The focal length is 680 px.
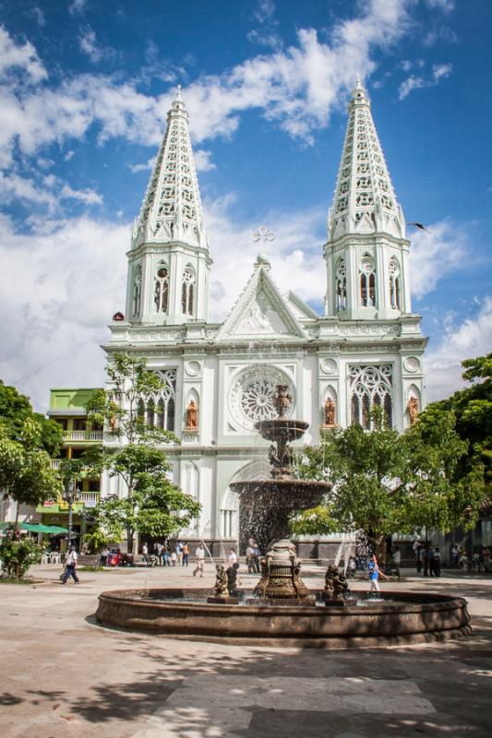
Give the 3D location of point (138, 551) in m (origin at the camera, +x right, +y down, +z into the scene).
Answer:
(-6.44, 10.96, 40.91)

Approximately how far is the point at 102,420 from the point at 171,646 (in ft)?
71.5

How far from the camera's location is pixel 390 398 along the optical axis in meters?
40.9

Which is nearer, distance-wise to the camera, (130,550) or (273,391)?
(130,550)

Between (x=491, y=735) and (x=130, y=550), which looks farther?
(x=130, y=550)

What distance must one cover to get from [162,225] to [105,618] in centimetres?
3911

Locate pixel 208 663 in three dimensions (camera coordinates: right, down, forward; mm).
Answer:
(-463, 3610, 8328)

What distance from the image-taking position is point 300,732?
5.68m

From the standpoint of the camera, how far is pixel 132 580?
906 inches

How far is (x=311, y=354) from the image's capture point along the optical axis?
138 ft

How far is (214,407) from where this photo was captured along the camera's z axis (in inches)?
1663

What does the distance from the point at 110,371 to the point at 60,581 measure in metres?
13.0

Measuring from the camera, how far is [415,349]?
40781 mm

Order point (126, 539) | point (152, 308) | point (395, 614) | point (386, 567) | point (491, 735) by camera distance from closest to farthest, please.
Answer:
point (491, 735) → point (395, 614) → point (386, 567) → point (126, 539) → point (152, 308)

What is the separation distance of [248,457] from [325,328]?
9.22m

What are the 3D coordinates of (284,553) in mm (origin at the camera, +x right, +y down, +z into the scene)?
(744, 3533, 13055)

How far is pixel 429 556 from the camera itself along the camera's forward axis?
28.3 m

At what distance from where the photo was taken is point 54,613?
1323cm

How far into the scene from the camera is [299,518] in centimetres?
3022

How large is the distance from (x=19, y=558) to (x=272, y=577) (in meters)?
10.8

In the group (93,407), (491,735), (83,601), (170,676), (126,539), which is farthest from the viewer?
(126,539)

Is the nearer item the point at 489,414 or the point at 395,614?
the point at 395,614

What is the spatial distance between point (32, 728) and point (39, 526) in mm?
36261
